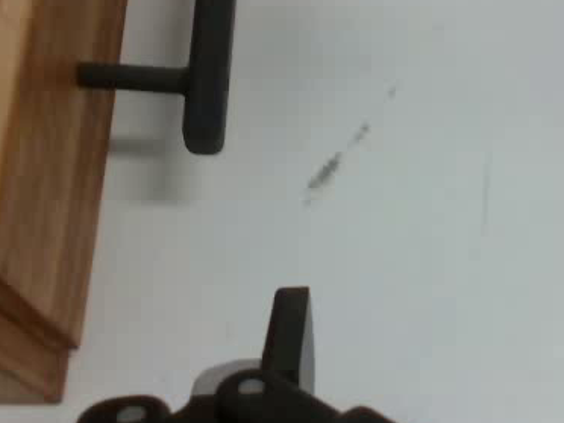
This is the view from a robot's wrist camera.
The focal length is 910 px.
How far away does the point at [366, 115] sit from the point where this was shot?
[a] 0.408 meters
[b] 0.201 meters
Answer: [a] 0.408 meters
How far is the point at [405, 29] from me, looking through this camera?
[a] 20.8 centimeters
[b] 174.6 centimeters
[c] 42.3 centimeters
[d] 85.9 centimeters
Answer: [c] 42.3 centimeters
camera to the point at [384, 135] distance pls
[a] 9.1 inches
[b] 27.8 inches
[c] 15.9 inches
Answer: [c] 15.9 inches
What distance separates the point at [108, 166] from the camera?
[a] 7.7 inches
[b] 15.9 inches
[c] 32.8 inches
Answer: [b] 15.9 inches
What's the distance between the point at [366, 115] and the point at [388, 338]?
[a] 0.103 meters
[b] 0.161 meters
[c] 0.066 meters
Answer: [a] 0.103 meters
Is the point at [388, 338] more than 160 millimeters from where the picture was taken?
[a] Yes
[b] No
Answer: [a] Yes
